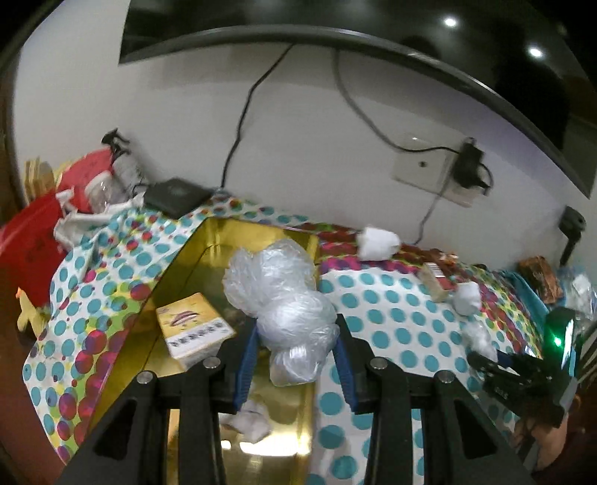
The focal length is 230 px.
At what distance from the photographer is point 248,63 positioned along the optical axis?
272mm

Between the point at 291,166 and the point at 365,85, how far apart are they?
19.2 centimetres

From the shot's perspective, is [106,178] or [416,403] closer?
[416,403]

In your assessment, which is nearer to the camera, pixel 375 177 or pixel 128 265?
pixel 128 265

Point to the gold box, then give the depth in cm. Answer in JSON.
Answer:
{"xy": [261, 238], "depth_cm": 30.1}

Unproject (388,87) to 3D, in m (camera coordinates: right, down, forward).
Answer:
(0.145, -0.262, 0.259)

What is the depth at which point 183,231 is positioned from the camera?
13.26 inches

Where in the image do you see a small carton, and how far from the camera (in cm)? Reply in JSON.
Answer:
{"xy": [194, 330], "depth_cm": 16.0}

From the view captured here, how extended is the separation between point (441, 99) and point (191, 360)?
45.8cm

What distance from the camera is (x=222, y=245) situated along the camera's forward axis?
313 mm

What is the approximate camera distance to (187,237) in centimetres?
32.9

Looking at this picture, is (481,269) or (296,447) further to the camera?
(481,269)

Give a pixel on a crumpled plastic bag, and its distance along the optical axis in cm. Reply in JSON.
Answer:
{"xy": [280, 294], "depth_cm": 11.1}

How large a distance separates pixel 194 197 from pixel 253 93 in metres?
0.217

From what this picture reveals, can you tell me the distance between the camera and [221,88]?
0.305 metres

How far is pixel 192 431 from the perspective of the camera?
0.043 meters

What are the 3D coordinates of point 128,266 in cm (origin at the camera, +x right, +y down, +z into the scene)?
(-23.4, 1.3, 26.0)

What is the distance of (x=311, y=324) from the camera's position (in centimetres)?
10.1

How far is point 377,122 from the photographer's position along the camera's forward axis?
299 mm

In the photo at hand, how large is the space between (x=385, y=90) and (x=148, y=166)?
51.0 centimetres
